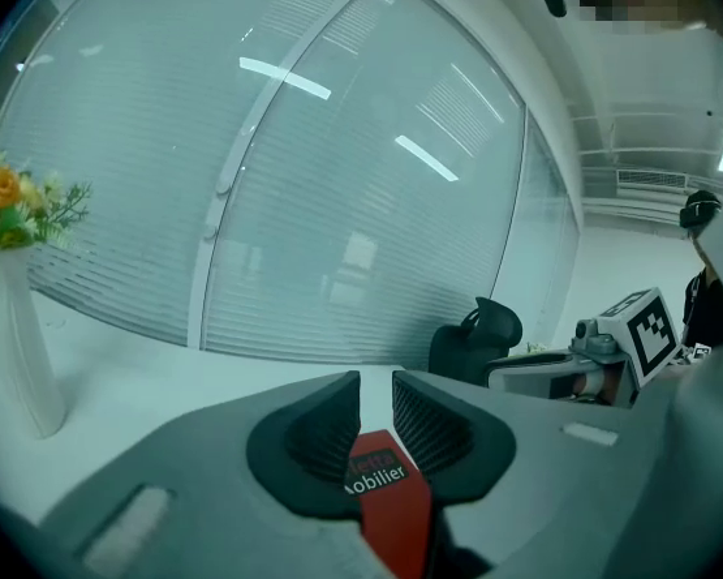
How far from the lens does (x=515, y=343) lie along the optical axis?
66.4 cm

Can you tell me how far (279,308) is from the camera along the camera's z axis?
47.7 cm

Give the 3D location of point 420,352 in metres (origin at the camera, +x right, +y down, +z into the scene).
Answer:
(0.227, 0.250, 0.732)

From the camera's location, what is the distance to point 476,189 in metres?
0.649

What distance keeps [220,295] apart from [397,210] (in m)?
0.517

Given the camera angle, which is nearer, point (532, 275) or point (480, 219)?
point (480, 219)

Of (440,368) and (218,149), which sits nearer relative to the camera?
(218,149)

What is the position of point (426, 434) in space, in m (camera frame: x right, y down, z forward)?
(0.027, 0.063, 0.072)

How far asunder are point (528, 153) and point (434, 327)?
3.815 feet

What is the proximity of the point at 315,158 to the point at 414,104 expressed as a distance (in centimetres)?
38.8

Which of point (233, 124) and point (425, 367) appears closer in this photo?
point (233, 124)

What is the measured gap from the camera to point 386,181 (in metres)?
0.501

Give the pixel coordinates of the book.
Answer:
[394, 513]

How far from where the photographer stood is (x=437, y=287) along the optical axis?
680 millimetres

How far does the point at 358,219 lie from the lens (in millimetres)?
502

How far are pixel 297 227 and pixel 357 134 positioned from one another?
295 millimetres

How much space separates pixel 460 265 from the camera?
2.316 ft

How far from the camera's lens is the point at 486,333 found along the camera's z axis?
1.908ft
